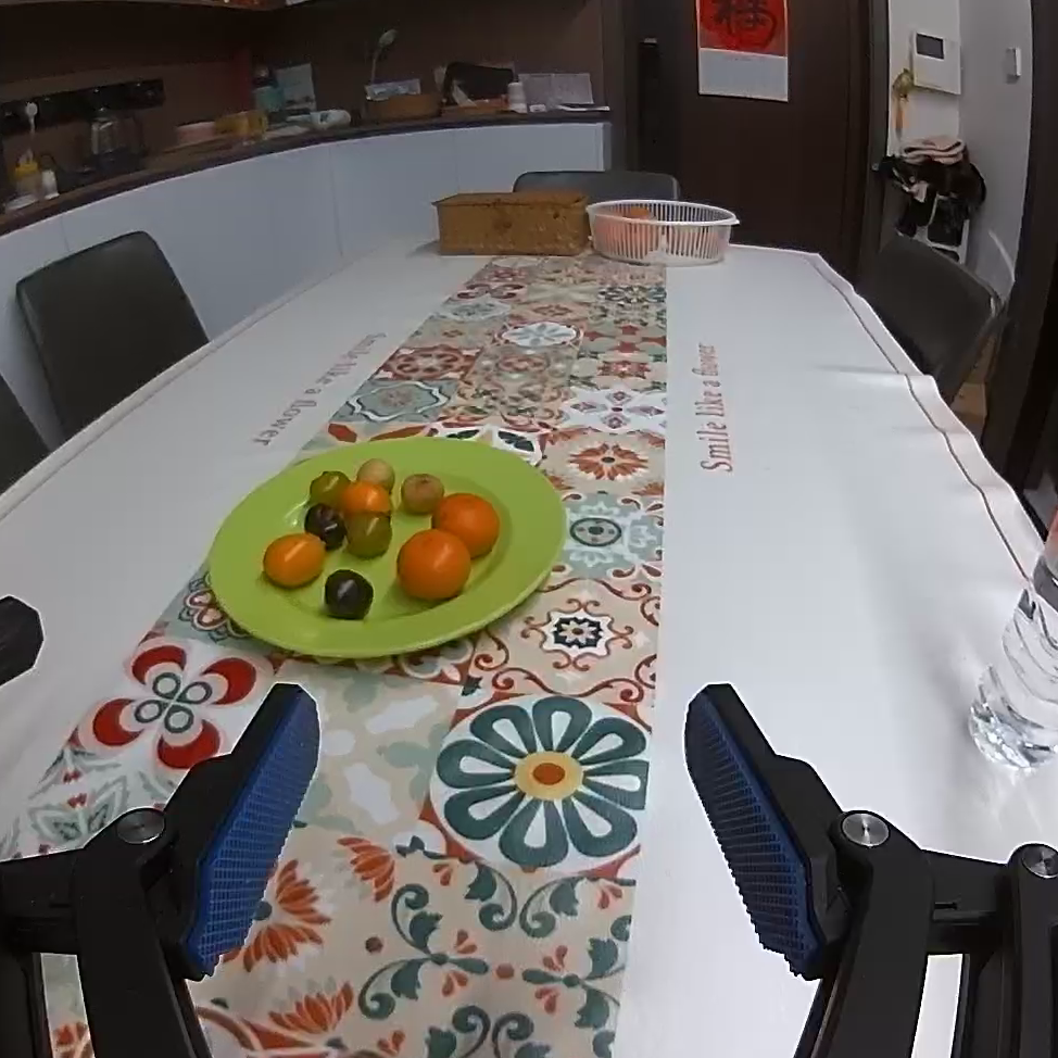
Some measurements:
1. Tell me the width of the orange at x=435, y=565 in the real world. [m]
0.039 m
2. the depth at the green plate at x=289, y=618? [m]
0.341 m
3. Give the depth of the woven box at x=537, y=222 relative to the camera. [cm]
105.4 cm
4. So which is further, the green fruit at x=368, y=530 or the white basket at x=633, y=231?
the white basket
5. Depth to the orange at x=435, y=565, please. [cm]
34.8 cm
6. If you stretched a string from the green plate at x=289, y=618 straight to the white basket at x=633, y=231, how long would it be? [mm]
863 mm
